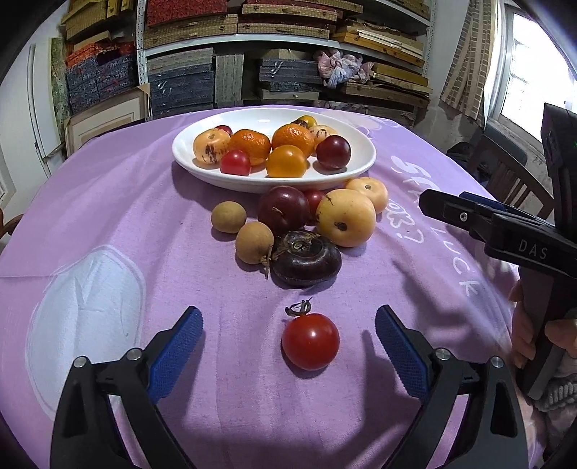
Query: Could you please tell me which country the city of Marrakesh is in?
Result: Morocco
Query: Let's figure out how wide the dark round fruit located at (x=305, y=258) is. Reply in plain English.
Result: Roughly 4.7 centimetres.
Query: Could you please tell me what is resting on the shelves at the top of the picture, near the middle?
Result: Stacks of flat items and some fabric
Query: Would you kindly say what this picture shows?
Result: It shows assorted round fruits or tomatoes in and around a white dish on a purple cloth, with dark gripper parts at the edges.
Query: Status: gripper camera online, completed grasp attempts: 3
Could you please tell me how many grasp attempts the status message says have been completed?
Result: The status message says 3 grasp attempts have been completed.
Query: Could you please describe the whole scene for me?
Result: A table covered with a purple cloth holds a white dish of round red, orange and yellow produce, with more pieces lying in front of it. Dark gripper jaws reach in from the bottom, and a hand holds a black device on the right. Behind the table are loaded shelves, and there is a bright window with a patterned curtain.
